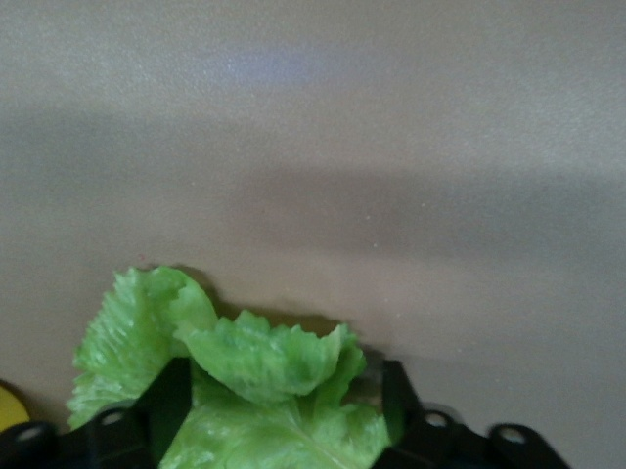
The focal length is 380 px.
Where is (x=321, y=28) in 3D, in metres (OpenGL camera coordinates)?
(0.002, 0.068, -0.124)

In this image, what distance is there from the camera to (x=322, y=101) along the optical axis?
12.9 cm

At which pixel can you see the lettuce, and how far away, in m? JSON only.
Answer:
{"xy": [265, 392], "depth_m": 0.132}

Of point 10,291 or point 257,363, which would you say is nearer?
point 257,363

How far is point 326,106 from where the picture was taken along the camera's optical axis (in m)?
0.129

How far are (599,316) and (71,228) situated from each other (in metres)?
0.205

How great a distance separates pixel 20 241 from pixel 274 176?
0.338 ft

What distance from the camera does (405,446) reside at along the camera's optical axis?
0.094 metres

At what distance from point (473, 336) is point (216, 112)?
128 mm

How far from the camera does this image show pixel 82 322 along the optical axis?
0.501 feet

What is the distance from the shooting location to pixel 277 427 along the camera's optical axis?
152 mm

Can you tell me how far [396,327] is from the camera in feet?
0.487

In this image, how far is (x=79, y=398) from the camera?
0.148 metres

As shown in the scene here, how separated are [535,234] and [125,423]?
149 mm

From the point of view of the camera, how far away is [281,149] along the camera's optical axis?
0.437 feet

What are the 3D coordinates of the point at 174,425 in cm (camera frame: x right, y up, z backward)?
(-5.0, -6.8, -13.5)
